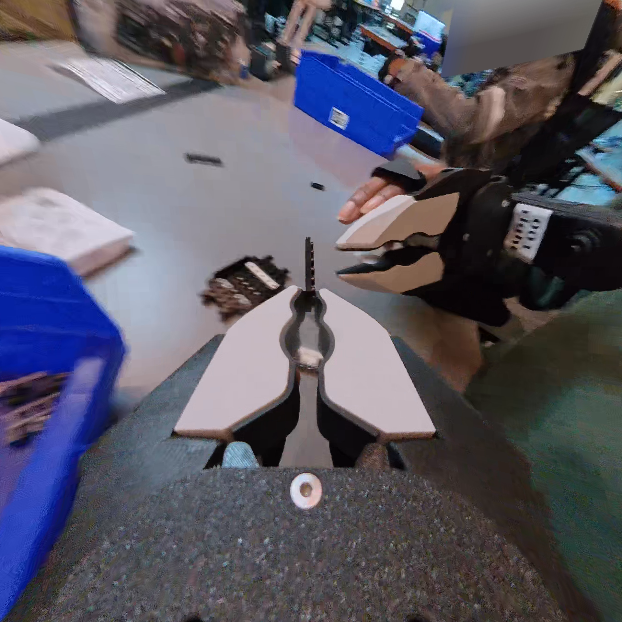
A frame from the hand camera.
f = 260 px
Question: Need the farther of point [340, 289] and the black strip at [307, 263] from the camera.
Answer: point [340, 289]

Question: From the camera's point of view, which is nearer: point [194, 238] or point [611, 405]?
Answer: point [611, 405]

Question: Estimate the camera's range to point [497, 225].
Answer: 20.7 cm

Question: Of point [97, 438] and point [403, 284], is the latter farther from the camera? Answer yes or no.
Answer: yes

